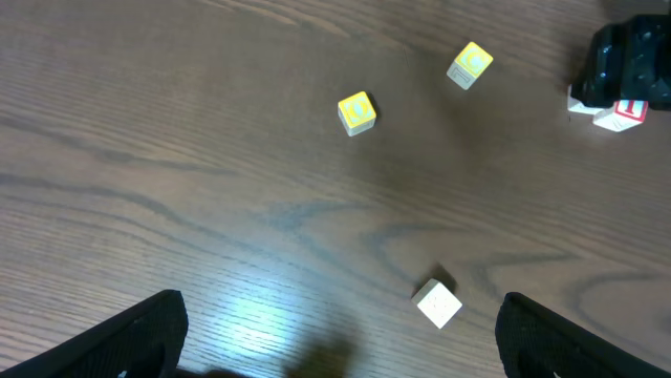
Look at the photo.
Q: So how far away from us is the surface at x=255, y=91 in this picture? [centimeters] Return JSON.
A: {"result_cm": 37.2}
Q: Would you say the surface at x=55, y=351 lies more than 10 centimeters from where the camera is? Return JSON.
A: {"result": false}
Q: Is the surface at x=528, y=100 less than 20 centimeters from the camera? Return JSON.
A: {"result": false}
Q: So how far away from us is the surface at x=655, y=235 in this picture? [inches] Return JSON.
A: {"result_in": 13.7}
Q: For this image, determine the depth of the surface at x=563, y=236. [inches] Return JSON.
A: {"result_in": 13.7}
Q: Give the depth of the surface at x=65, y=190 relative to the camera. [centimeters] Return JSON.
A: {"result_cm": 35.6}
